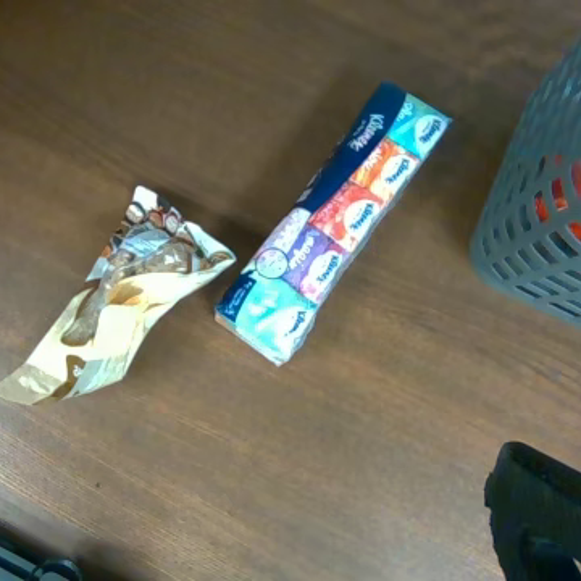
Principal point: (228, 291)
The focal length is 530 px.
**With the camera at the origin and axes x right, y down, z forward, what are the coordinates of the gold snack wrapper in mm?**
[-52, -27, 432]

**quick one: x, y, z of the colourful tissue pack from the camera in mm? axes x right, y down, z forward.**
[31, 13, 419]

